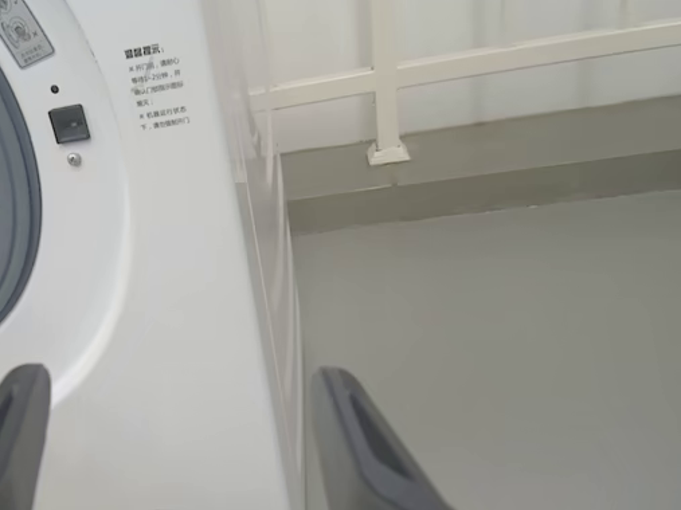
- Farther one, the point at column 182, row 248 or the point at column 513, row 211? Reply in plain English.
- The point at column 513, row 211 is more distant.
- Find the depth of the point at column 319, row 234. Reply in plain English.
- That's 110.6 cm.
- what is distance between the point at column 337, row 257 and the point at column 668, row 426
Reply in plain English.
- Close to 49.2 cm.
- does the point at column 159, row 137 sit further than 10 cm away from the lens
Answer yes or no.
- yes
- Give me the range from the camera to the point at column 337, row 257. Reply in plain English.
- I'd say 107.8 cm.
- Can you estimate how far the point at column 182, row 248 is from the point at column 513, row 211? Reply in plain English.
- About 82.4 cm, straight-line.
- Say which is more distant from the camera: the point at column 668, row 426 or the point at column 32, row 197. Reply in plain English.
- The point at column 668, row 426, I'd say.
